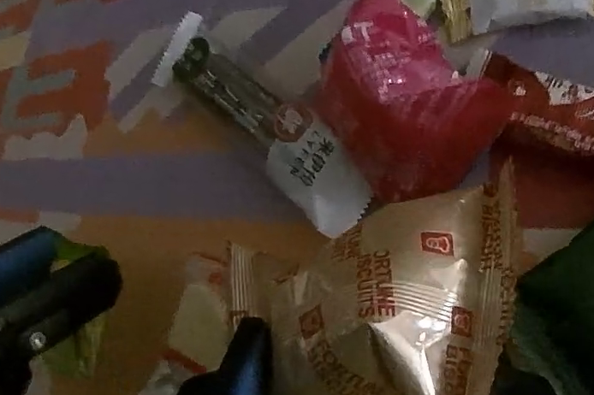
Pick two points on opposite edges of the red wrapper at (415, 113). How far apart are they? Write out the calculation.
Real span ≈ 5.1 cm
Edges: (341, 28), (467, 172)
Span in pixels = √((467 - 341)² + (172 - 28)²) = 191 px
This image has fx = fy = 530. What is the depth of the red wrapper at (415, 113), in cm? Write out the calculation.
Distance = focal length · real span / span in pixels = 530 · 5.1 / 191 = 14.2 cm
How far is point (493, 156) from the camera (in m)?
0.16
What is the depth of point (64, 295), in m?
0.13
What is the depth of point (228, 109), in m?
0.17
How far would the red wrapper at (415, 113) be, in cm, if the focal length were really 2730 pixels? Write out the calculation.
Distance = focal length · real span / span in pixels = 2730 · 5.1 / 191 = 72.9 cm
